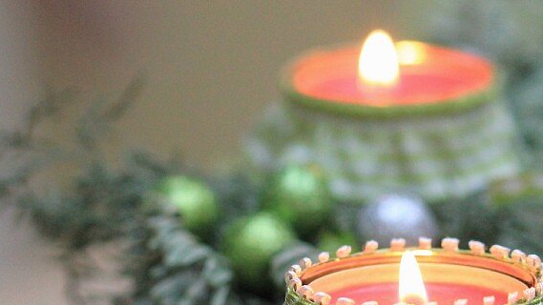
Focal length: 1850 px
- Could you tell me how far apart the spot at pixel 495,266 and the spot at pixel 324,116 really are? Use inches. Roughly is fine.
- 5in
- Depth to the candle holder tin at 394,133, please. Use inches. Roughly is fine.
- 15in
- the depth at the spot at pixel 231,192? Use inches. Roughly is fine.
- 16in
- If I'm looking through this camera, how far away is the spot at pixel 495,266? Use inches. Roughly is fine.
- 11in
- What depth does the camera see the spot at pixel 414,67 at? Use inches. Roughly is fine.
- 17in
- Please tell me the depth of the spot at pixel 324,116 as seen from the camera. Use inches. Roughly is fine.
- 16in
